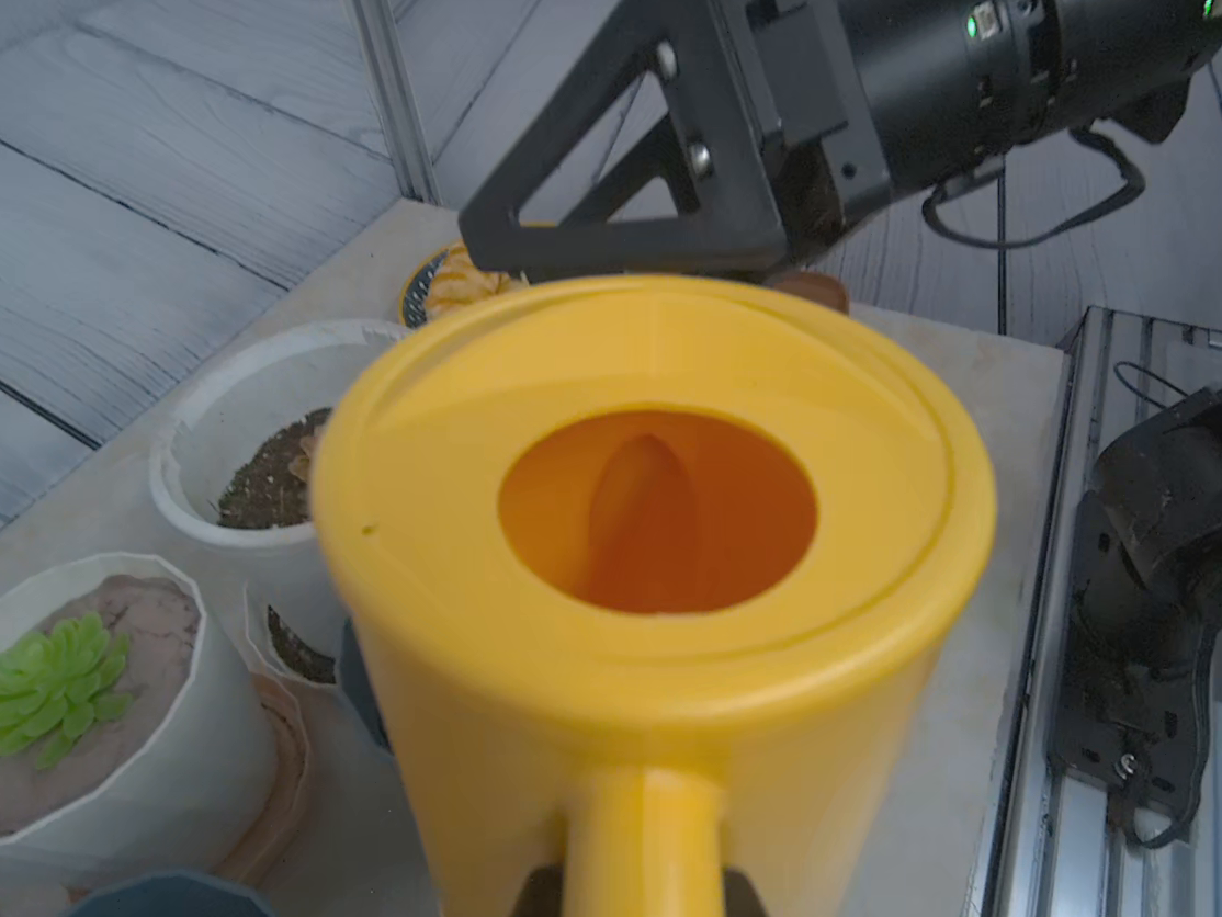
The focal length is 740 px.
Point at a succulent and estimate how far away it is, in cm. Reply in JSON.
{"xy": [45, 694], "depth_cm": 32.0}
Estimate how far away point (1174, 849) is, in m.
0.373
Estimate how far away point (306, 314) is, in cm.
70.7
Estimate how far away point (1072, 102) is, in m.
0.199
